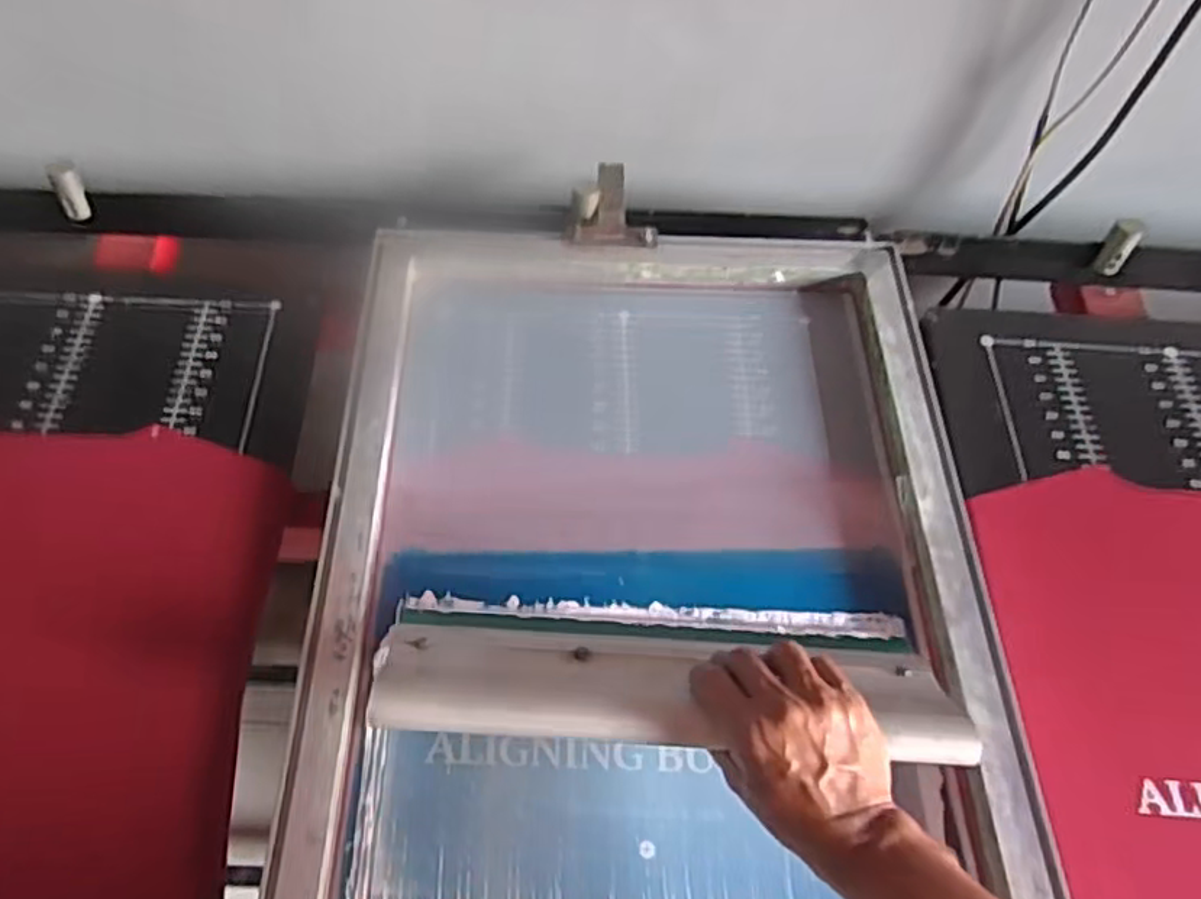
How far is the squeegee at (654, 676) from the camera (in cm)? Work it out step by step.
Opposite edges: (372, 668), (962, 711)
Actual size ~ 37.4 cm
Size in pixels = sqrt((962 - 372)**2 + (711 - 668)**2) = 592 px
Focal length ~ 870 px
Depth = focal length * actual size / size in pixels = 870 * 37.4 / 592 = 55.0 cm
